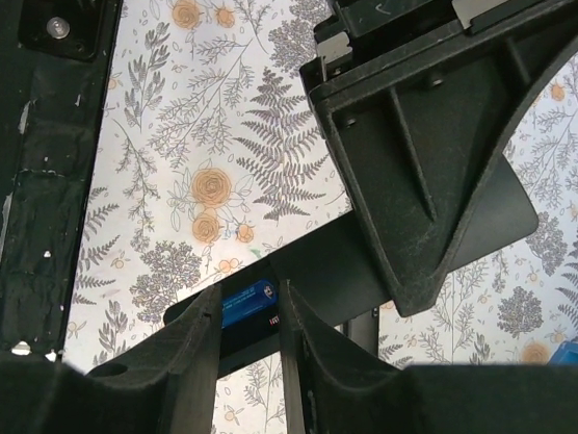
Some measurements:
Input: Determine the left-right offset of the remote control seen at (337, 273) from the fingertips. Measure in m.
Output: 0.033m right.
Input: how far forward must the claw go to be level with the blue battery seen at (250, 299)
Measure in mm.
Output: 7mm.
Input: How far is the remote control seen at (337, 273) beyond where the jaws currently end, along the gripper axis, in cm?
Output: 1.1cm.
